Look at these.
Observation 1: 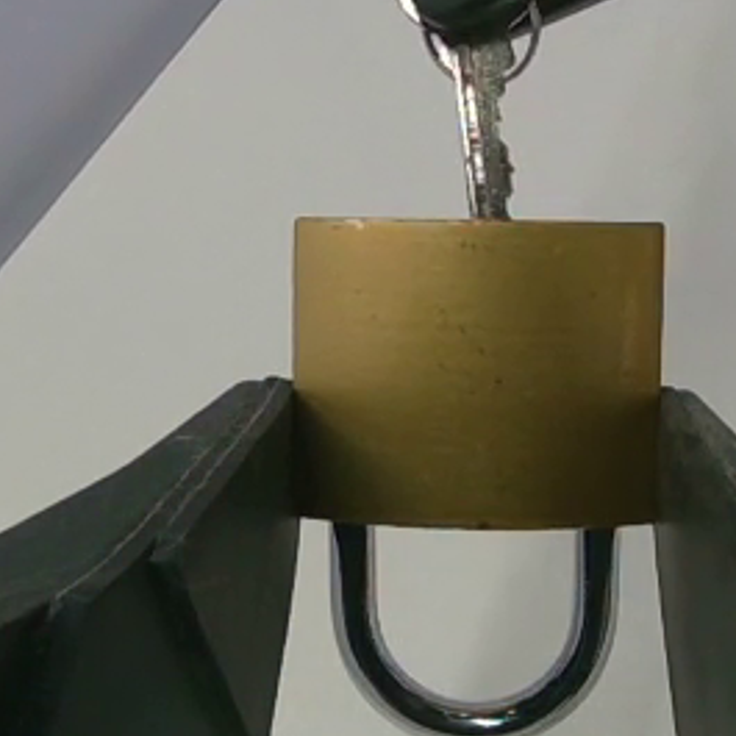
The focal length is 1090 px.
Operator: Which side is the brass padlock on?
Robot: Right
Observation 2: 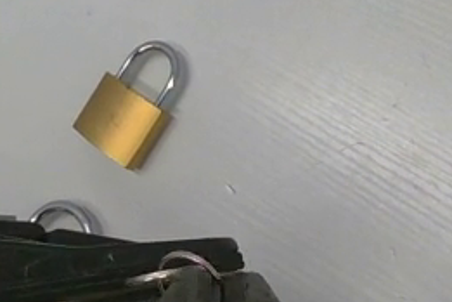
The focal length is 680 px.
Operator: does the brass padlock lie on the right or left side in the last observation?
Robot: Left
